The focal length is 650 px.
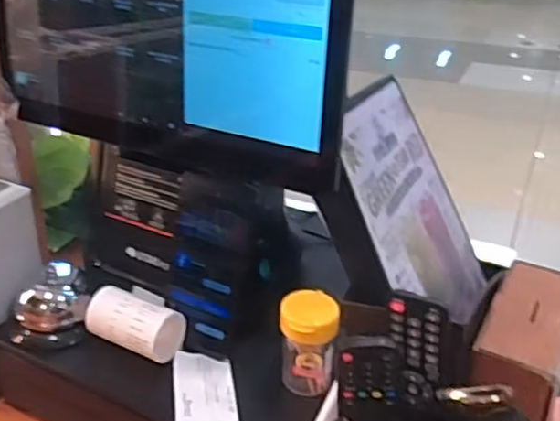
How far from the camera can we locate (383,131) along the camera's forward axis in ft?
2.133

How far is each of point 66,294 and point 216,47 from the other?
0.948 ft

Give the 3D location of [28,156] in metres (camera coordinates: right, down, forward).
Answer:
(-0.277, -0.059, 0.691)

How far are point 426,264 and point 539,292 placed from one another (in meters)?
0.100

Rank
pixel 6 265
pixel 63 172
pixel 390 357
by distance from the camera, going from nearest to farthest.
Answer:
pixel 390 357 → pixel 6 265 → pixel 63 172

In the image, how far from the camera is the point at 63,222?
91.5 centimetres

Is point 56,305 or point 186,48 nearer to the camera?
point 186,48

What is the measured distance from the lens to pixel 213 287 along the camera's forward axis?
582 mm

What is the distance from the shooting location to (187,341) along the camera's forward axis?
0.622 metres

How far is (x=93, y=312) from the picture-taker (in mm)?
592

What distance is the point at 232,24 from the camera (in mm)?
506

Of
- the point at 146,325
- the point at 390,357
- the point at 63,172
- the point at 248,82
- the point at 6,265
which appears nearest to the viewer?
the point at 390,357

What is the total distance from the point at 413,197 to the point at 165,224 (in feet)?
0.813

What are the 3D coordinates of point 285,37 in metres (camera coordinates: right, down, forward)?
(0.004, -0.133, 0.490)

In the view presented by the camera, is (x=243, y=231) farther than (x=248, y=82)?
Yes

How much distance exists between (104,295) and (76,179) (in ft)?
0.949

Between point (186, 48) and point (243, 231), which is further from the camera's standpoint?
point (243, 231)

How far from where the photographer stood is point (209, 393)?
56.8 centimetres

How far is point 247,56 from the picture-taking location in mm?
513

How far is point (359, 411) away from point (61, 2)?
437mm

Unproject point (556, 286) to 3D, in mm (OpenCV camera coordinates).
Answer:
(248, 67, 612)

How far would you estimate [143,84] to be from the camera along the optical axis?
1.850 ft

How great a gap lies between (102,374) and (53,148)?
0.363m
